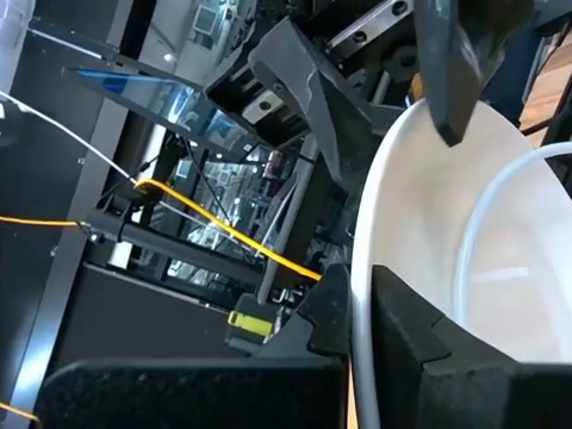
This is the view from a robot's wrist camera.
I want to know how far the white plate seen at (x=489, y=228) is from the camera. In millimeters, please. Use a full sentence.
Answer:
Looking through the camera, the white plate seen at (x=489, y=228) is about 155 millimeters away.
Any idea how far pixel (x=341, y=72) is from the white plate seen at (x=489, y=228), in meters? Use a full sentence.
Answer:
The white plate seen at (x=489, y=228) lies at a distance from pixel (x=341, y=72) of about 0.10 meters.
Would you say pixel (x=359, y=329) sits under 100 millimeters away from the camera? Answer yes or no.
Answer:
Yes.
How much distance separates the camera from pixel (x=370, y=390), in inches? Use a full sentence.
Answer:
Along the camera's viewing axis, pixel (x=370, y=390) is 3 inches out.
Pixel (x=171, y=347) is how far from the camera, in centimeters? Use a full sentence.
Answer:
The distance from the camera to pixel (x=171, y=347) is 359 centimeters.
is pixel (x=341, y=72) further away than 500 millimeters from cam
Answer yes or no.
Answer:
No.
